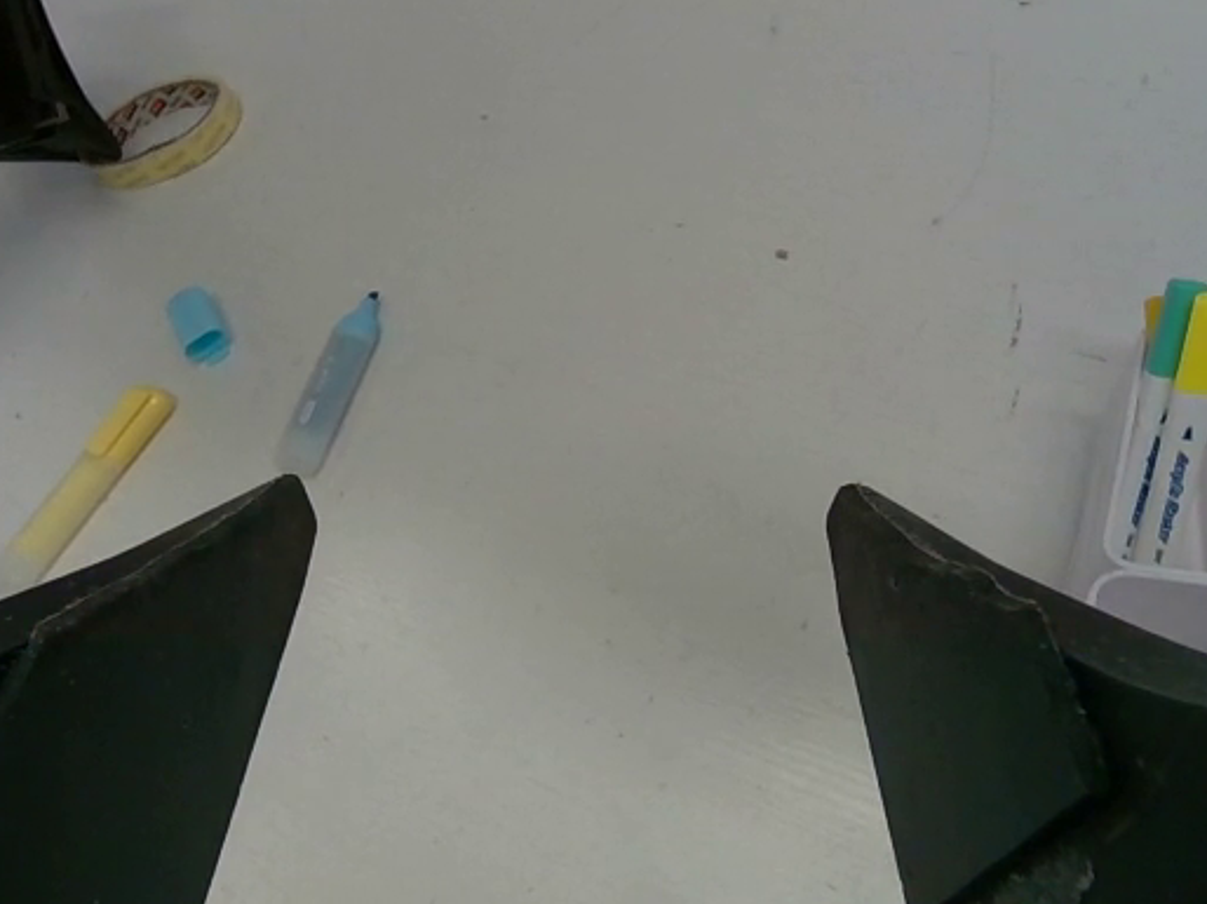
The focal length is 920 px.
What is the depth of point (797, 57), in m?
0.509
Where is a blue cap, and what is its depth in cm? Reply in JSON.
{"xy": [200, 329], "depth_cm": 48.4}
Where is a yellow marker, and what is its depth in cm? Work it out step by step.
Pixel: (144, 407)
Opposite edges: (0, 590), (159, 389)
Size in pixels = sqrt((159 - 0)^2 + (590 - 389)^2) = 256 px
Real size: about 12.2 cm
Depth = focal length * real size / size in pixels = 920 * 12.2 / 256 = 43.8 cm
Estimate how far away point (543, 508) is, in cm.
40.5
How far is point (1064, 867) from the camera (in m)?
0.076
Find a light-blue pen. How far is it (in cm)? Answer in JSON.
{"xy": [336, 376], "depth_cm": 45.4}
